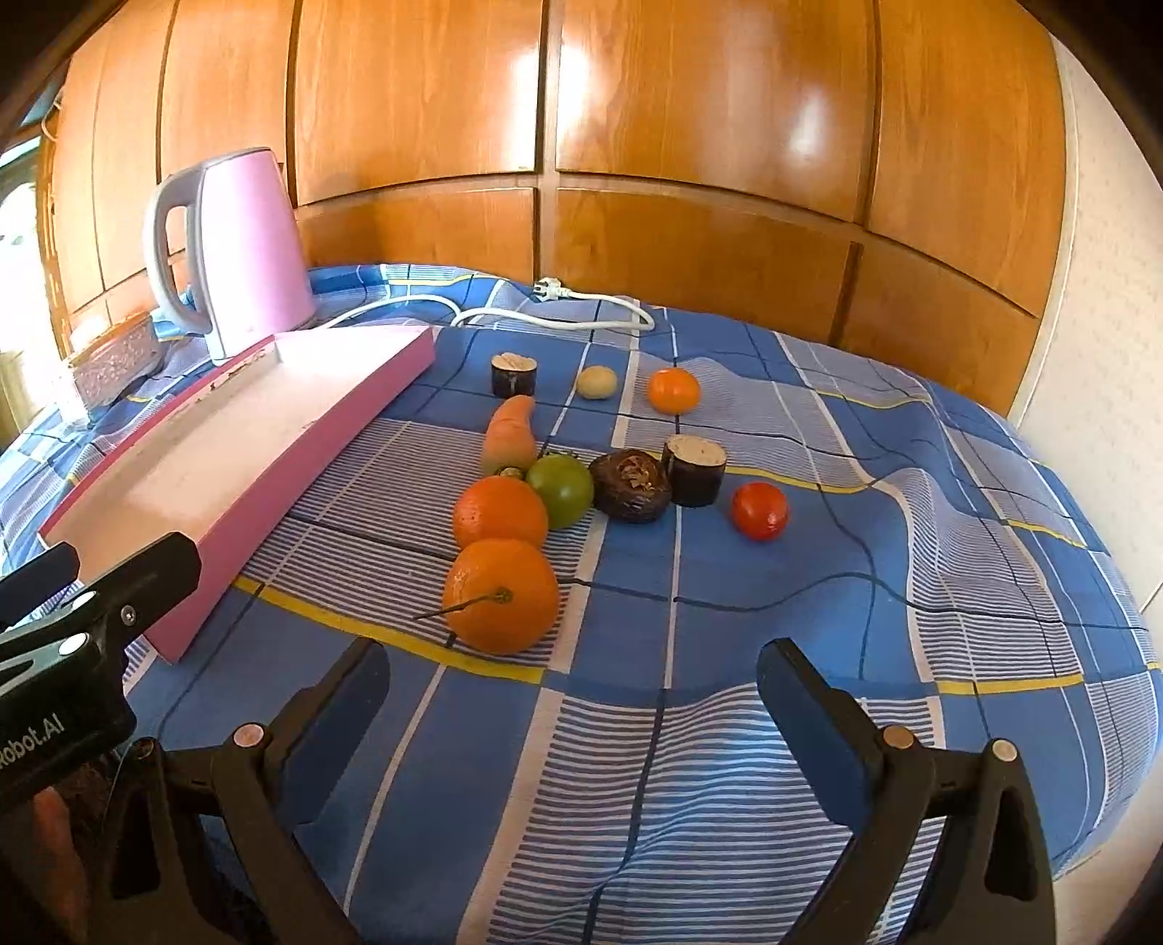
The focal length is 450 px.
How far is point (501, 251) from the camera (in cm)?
48.9
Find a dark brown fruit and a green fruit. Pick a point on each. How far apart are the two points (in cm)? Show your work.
Dark brown fruit: at (631, 485), depth ≈ 20.4 cm
Green fruit: at (562, 489), depth ≈ 19.5 cm
Gap across the image ≈ 3.1 cm
Depth gap = 20.4 - 19.5 = 0.9 cm
Straight-line distance = sqrt(gap across the image^2 + depth gap^2) = sqrt(3.1^2 + 0.9^2) = 3.2 cm
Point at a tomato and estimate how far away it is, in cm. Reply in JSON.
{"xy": [760, 511], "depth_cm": 20.2}
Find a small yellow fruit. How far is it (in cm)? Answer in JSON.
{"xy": [598, 382], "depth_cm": 30.5}
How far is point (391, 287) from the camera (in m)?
0.505
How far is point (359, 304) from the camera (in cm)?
49.8
